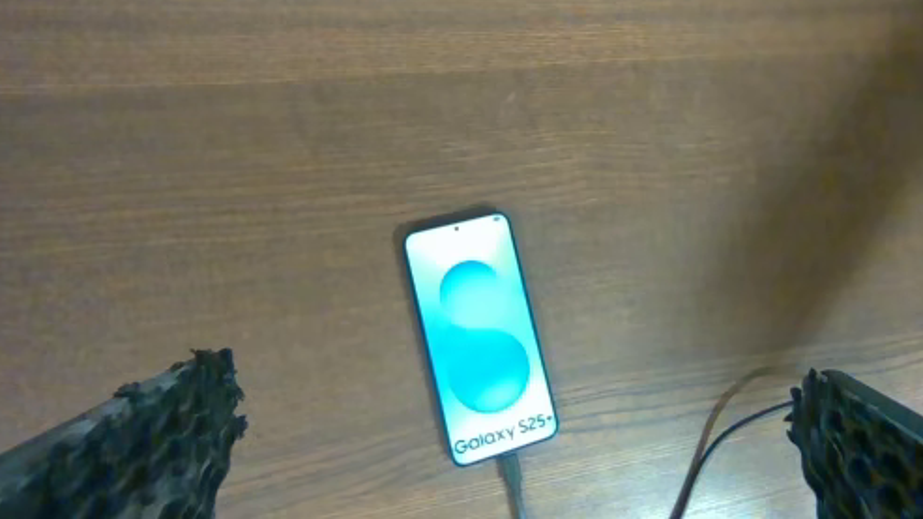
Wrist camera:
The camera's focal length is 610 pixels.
Looking at this picture, how long is the phone? Tell me briefly.
The longest side of the phone is approximately 6.2 inches.
Could you tell me the width of the phone? Tell me briefly.
The span of the phone from edge to edge is 2.9 inches.
